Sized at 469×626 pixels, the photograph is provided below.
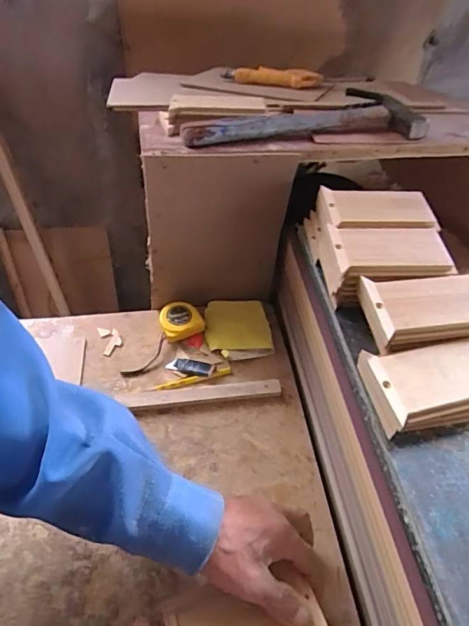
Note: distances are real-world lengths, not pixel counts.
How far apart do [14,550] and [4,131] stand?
0.988 metres

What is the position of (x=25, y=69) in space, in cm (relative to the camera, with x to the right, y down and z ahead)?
(-46.2, -53.8, 99.9)

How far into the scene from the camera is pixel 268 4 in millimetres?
971

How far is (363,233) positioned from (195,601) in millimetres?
386

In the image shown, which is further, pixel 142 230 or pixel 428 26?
pixel 142 230

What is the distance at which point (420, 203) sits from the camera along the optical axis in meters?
0.514

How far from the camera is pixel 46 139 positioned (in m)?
1.112

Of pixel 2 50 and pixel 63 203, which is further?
pixel 63 203

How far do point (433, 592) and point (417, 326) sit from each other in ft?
0.678

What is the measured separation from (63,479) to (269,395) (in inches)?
11.92

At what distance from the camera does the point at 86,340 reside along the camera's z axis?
24.70 inches

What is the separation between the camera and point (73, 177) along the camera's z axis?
120.3 centimetres

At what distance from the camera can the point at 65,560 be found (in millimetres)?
451

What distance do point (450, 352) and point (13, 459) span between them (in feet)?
1.247

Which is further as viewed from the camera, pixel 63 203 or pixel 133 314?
pixel 63 203

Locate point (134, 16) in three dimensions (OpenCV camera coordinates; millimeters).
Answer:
(-233, -690, 1052)

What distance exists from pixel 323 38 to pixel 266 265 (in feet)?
2.222

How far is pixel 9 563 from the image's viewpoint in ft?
1.462

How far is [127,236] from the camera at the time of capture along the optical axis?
1350mm

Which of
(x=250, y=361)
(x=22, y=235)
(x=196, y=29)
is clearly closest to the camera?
(x=250, y=361)

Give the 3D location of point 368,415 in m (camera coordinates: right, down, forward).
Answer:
(0.120, 0.092, 0.405)

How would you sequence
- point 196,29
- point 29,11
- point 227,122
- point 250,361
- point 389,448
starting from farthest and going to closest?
1. point 196,29
2. point 29,11
3. point 250,361
4. point 227,122
5. point 389,448

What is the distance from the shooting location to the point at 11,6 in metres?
0.919
